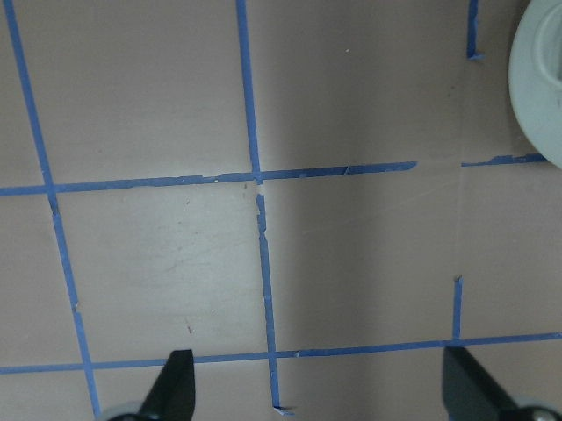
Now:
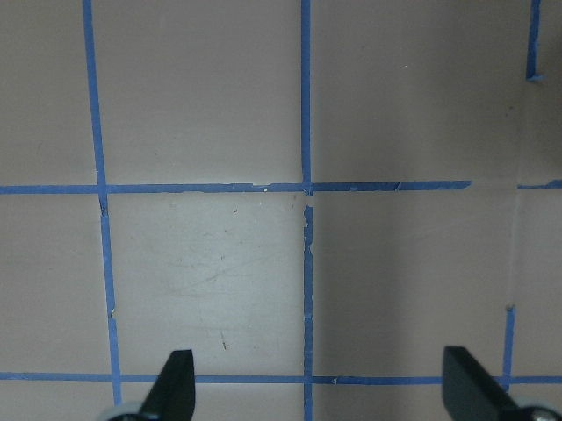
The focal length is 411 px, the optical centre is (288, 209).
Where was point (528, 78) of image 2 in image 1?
[468, 57]
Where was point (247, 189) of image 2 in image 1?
[197, 180]
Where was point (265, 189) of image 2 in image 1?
[215, 180]
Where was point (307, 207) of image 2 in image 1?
[259, 195]
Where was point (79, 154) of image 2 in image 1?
[22, 155]
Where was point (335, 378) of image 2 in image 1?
[297, 352]
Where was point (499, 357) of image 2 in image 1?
[448, 323]
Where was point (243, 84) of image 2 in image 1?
[183, 75]
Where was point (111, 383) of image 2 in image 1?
[83, 371]
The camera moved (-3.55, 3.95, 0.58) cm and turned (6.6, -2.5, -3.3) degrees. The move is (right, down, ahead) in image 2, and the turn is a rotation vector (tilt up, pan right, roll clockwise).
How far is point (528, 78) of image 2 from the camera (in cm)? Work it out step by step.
In image 1: (468, 57)
Lens distortion: small
With the camera's turn undone = (468, 57) rotated by (-6.6, 2.5, 3.3) degrees = (490, 117)
Parallax in y = 117 - 78 = 39 px
Pixels from centre = 117 - 209 = -92 px
Depth = (focal length * move down - pixels from centre * move ahead) / parallax = (411 * 3.95 - (-92) * 0.58) / 39 = (1623.45 - (-53.36)) / 39 = 1676.81 / 39 = 43.0 cm
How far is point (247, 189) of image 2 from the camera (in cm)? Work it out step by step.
In image 1: (197, 180)
Lens distortion: small
With the camera's turn undone = (197, 180) rotated by (-6.6, 2.5, 3.3) degrees = (216, 223)
Parallax in y = 223 - 189 = 34 px
Pixels from centre = 223 - 209 = 14 px
Depth = (focal length * move down - pixels from centre * move ahead) / parallax = (411 * 3.95 - 14 * 0.58) / 34 = (1623.45 - 8.12) / 34 = 1615.33 / 34 = 47.5 cm
